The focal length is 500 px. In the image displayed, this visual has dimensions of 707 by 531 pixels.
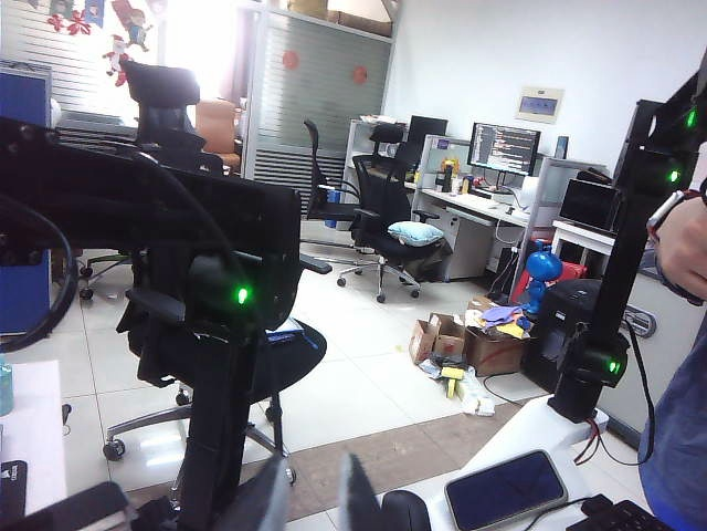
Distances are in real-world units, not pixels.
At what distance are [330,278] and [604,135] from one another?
2.131m

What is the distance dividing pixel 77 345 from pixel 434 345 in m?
1.764

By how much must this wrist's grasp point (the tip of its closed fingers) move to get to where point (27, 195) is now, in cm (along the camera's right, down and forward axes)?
(-13.0, -6.8, 11.4)

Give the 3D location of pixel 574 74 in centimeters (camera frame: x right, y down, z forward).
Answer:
(146.7, -133.0, 349.0)

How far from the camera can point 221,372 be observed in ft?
1.328

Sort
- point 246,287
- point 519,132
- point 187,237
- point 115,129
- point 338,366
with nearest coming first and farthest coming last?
point 187,237 < point 246,287 < point 338,366 < point 519,132 < point 115,129

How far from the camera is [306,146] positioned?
16.821 feet

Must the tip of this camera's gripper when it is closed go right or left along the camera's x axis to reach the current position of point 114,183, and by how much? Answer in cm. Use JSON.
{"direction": "left", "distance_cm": 11.3}

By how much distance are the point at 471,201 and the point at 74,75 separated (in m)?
3.594

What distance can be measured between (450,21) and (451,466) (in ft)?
12.867

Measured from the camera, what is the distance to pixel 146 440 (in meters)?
1.842

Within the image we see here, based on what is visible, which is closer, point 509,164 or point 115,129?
point 509,164

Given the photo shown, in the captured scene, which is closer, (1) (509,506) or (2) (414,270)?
(1) (509,506)

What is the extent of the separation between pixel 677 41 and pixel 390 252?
212.1 cm

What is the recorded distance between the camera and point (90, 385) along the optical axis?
2118 mm

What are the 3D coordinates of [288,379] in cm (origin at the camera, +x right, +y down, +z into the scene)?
(-24.1, 36.8, 163.5)

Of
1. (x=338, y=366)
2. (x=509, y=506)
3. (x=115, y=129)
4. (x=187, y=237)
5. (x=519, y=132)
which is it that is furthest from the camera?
(x=115, y=129)

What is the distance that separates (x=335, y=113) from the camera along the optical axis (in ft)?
16.898

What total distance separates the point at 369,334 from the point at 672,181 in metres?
2.390

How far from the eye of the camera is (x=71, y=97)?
4447 millimetres

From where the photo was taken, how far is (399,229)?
3.487 meters

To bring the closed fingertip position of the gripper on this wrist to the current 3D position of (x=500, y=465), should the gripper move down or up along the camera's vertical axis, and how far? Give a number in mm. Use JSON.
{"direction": "down", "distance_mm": 238}

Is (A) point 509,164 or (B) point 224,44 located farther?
(B) point 224,44

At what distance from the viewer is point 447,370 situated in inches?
98.64

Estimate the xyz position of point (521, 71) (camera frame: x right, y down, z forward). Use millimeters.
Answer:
(1219, -1498, 3862)

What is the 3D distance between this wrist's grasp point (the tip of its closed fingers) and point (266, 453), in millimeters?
1817

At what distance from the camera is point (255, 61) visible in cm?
468.6
